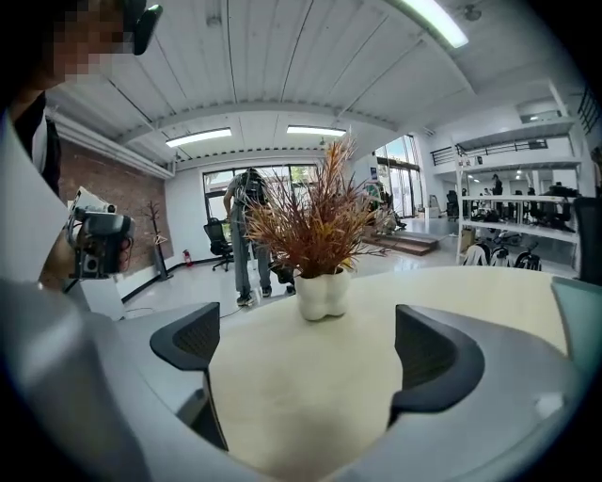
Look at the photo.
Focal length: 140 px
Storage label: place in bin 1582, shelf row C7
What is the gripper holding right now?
Nothing, it's empty.

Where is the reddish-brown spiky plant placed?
It is in a white pot that stands on the pale table.

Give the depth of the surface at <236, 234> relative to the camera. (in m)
1.52 m.

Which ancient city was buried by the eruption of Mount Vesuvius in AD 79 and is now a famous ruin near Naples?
The city was Pompeii.

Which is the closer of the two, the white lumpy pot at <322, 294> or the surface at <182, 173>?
The white lumpy pot at <322, 294>.

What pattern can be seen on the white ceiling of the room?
The ceiling has long ridges or seams running across it in lines.

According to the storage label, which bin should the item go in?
The item should go in bin 1582.

